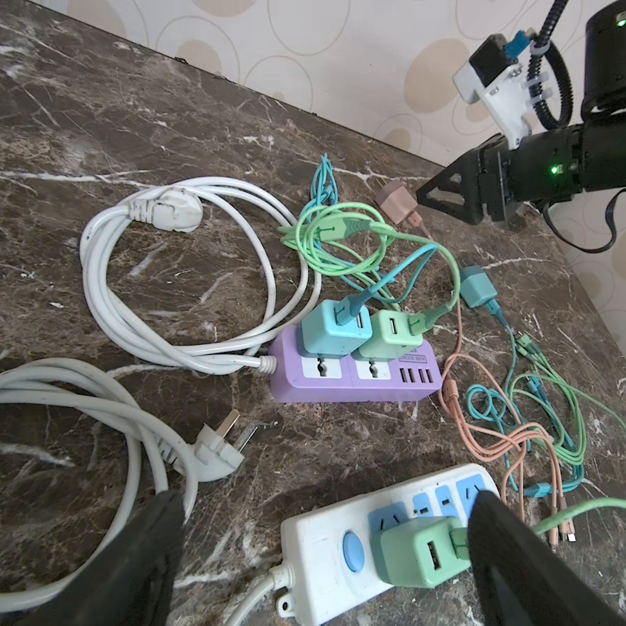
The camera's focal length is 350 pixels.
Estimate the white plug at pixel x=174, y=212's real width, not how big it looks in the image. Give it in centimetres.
Just about 3.3 centimetres.
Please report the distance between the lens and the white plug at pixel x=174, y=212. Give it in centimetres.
Maybe 27.2 centimetres.
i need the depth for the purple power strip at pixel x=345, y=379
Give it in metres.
0.277 metres, roughly.
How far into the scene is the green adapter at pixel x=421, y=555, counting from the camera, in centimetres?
Estimated at 19.3 centimetres.
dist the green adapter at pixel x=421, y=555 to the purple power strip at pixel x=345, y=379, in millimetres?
My estimate is 119 millimetres.
